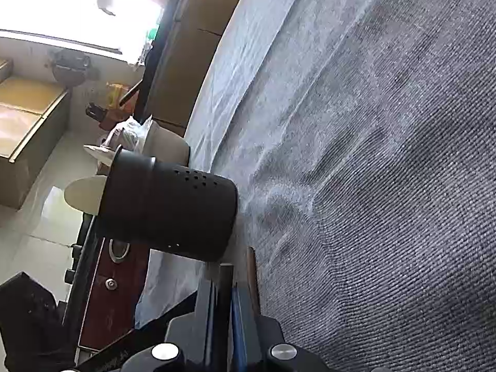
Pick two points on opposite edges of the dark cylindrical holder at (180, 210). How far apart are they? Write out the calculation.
Physical size ≈ 6.7 cm
Opposite edges: (157, 249), (179, 165)
Apparent size = sqrt((179 - 157)^2 + (249 - 165)^2) = 87 px
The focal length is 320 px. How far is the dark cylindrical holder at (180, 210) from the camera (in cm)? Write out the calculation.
Depth = focal length * physical size / apparent size = 320 * 6.7 / 87 = 24.6 cm
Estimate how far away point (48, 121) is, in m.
1.473
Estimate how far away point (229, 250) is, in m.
0.231
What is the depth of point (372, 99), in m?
0.111
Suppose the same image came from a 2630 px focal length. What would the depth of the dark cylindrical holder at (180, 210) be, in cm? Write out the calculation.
Depth = focal length * physical size / apparent size = 2630 * 6.7 / 87 = 202.5 cm
